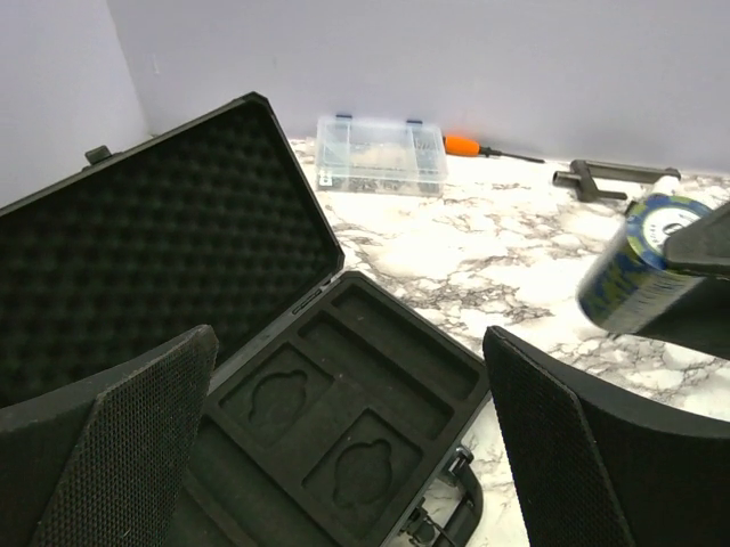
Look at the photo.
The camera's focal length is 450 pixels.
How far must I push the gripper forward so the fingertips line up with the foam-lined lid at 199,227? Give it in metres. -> 0.229 metres
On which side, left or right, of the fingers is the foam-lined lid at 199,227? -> left
